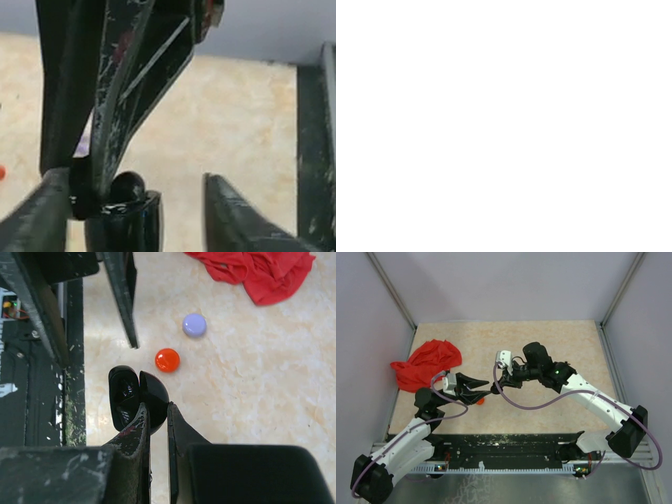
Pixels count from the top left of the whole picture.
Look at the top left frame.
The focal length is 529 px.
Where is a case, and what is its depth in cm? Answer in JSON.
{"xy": [127, 247], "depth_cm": 18.4}
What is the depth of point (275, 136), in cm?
62.7
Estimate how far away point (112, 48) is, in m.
0.175
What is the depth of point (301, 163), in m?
0.596
